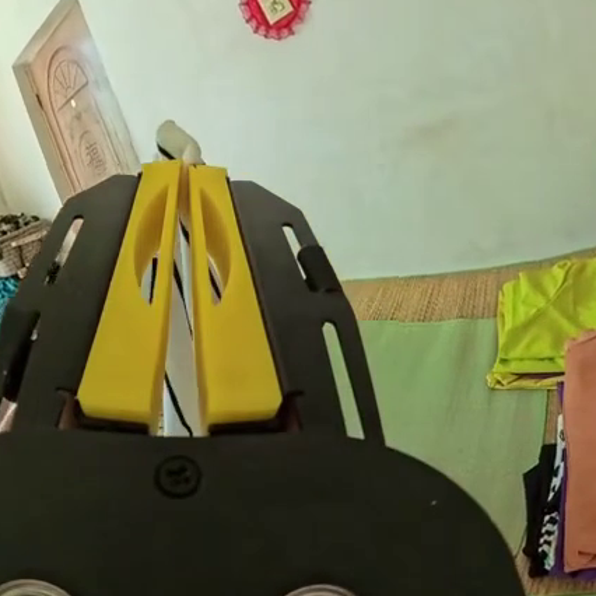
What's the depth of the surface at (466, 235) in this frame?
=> Approx. 1.35 meters
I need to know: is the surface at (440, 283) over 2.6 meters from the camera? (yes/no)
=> No
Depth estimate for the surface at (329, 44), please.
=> Approx. 1.16 meters
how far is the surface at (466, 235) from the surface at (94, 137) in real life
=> Approx. 2.12 meters
